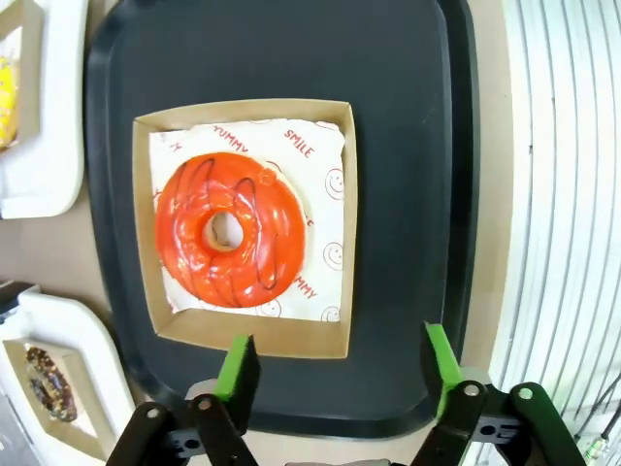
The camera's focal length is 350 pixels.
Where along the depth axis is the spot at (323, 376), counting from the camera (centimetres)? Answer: 24.5 centimetres.
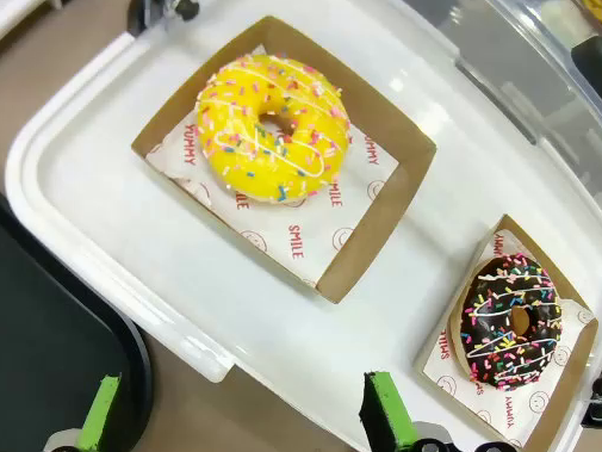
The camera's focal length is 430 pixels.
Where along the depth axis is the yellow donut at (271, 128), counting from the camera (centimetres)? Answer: 25.0 centimetres.
